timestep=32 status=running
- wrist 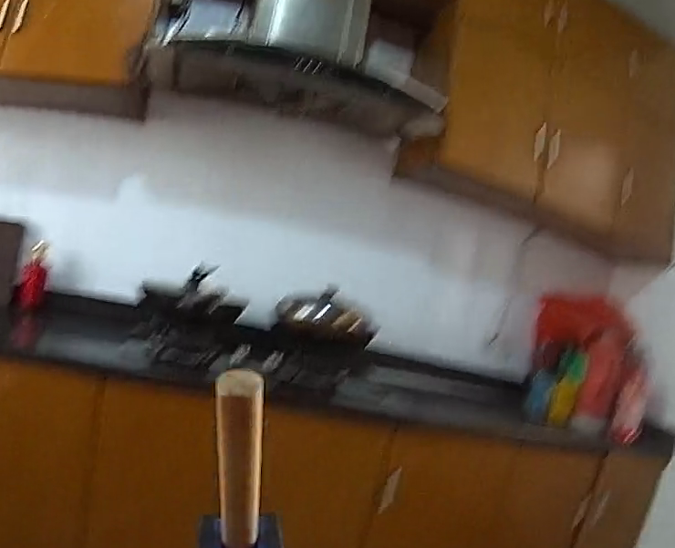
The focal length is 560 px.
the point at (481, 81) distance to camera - 1.67 m
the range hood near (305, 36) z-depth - 1.56 m
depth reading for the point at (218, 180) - 1.80 m
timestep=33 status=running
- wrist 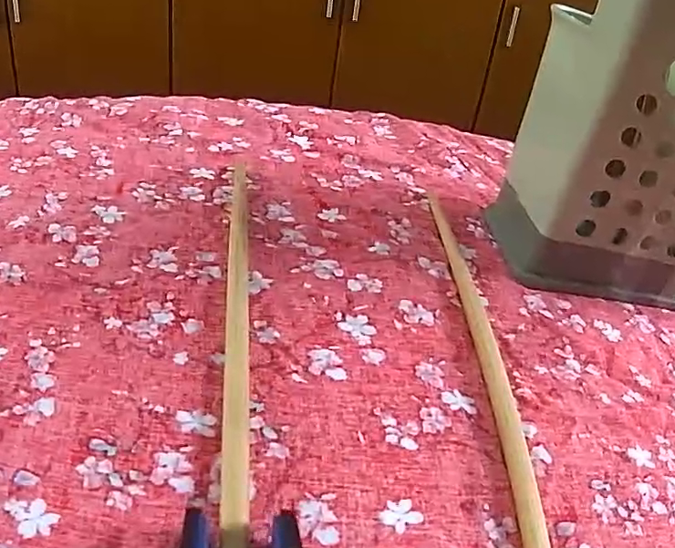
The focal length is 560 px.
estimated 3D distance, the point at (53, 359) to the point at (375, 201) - 0.15 m
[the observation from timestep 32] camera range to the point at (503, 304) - 2.10 m
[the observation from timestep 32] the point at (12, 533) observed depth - 1.11 m
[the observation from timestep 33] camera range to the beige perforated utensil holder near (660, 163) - 0.18 m
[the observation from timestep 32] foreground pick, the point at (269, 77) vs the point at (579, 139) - The point at (269, 77)
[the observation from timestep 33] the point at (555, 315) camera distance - 0.20 m
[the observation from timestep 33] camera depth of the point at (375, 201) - 0.24 m
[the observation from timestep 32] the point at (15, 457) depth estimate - 1.11 m
